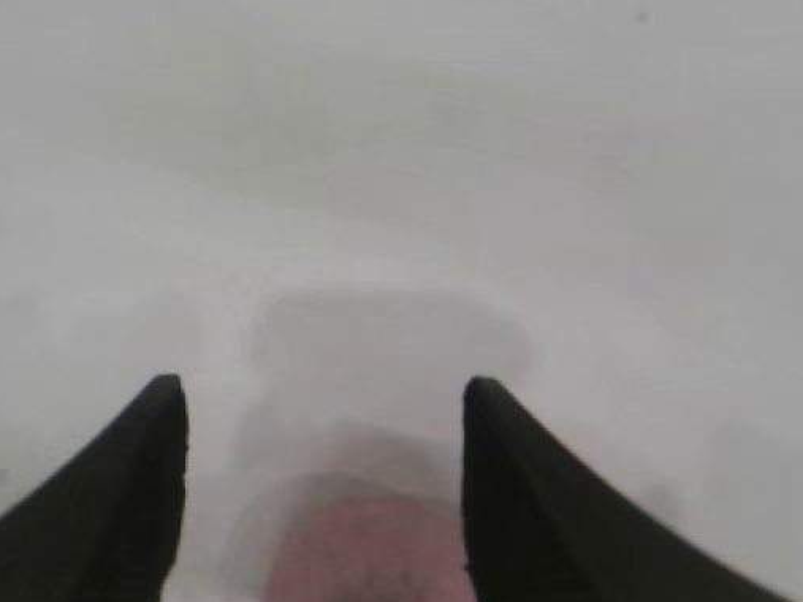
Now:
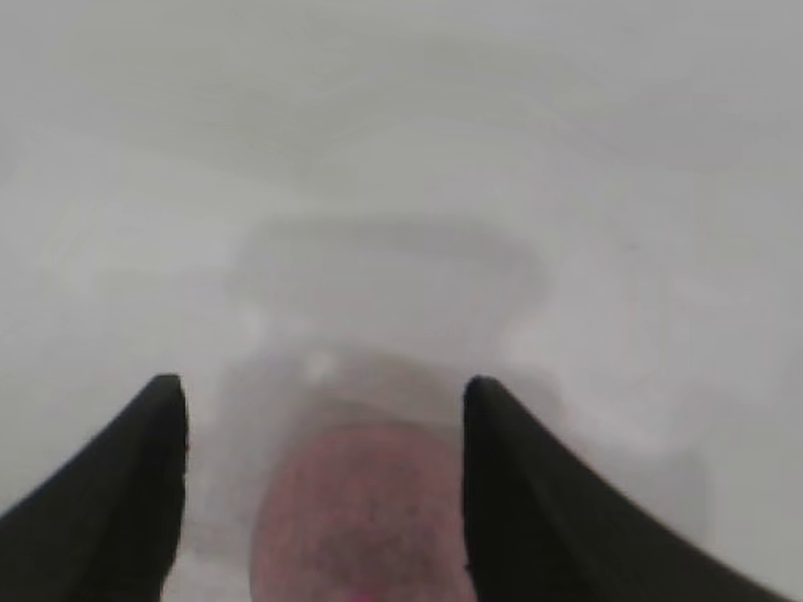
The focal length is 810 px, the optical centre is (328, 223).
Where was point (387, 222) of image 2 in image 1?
[386, 313]
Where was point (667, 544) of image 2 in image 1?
on the gripper
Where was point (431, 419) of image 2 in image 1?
[426, 493]
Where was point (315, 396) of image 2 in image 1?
[321, 471]
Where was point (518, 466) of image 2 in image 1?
on the gripper
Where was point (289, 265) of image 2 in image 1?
[298, 350]
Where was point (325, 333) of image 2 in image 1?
[330, 413]
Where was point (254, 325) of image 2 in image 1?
[266, 405]
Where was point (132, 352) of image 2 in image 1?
hidden
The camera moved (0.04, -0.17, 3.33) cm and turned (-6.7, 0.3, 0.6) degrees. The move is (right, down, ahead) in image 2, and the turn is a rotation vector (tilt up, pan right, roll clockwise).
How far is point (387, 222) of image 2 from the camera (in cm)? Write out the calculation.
Match in image 1: (386, 313)
Lens distortion: small
Without the rotation = (386, 313) rotated by (6.7, -0.3, -0.6) degrees = (382, 217)
Shift in x = 382 - 387 = -5 px, too small to triangulate
Estimated depth ≈ 24.0 cm
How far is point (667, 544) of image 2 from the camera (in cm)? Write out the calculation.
Match in image 1: it moves with the camera, so can't triangulate
Estimated depth ≈ 7.9 cm
